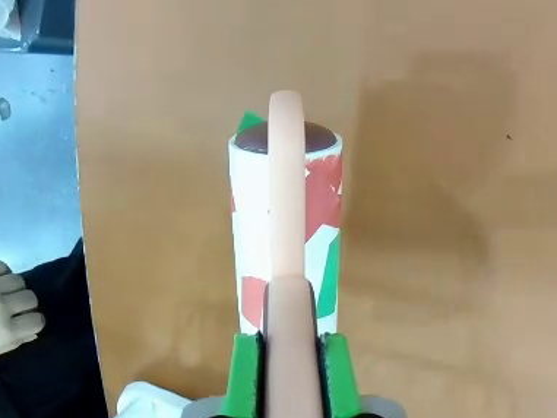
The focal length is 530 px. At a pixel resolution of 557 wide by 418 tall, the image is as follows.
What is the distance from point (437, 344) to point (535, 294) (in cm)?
6.4

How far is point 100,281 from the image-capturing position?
1.287ft

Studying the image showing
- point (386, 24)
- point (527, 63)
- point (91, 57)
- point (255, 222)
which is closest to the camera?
point (255, 222)

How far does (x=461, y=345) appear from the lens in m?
0.277

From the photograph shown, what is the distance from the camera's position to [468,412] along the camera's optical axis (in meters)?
0.287

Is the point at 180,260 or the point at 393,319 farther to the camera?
the point at 180,260

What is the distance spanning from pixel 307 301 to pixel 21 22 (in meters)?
0.854

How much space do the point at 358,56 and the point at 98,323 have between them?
0.298m

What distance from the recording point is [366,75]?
0.255 metres

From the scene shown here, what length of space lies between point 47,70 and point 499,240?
1.399 m

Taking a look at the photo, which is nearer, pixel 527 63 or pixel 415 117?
pixel 527 63

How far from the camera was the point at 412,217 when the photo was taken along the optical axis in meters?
0.267

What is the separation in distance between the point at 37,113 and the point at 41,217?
0.337 m

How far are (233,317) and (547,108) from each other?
230 mm

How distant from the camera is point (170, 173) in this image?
1.079 ft

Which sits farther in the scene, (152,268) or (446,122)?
(152,268)

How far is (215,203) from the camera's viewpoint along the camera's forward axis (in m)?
0.320

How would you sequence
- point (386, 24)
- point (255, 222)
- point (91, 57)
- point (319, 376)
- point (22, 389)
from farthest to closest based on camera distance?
point (22, 389)
point (91, 57)
point (386, 24)
point (255, 222)
point (319, 376)

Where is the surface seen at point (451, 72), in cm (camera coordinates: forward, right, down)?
(23.6, 8.1, -6.5)

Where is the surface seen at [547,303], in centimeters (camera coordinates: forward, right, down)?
(24.7, 13.9, 4.9)

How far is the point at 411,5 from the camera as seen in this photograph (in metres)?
0.235

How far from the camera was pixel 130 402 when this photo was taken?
0.399m

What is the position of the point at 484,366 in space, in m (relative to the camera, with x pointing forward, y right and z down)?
(0.274, 0.115, 0.089)
